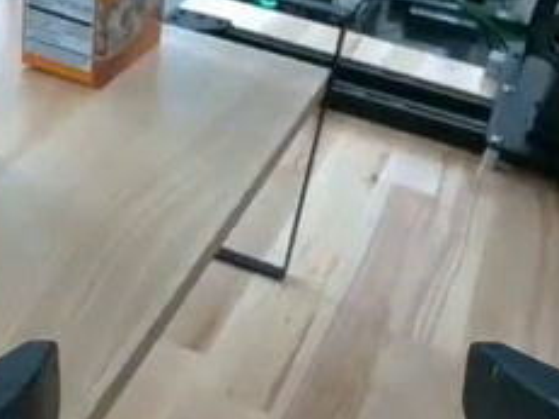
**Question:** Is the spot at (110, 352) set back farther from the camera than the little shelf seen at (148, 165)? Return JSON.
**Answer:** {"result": false}

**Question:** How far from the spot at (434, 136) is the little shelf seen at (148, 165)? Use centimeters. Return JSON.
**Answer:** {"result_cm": 42.5}

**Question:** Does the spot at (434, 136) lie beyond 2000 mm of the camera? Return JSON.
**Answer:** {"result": false}

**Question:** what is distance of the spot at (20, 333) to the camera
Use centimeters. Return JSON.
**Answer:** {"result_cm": 23.5}

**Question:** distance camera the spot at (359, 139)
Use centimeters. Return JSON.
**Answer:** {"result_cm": 68.4}

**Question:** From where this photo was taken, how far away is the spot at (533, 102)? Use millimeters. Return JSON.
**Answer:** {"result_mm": 726}

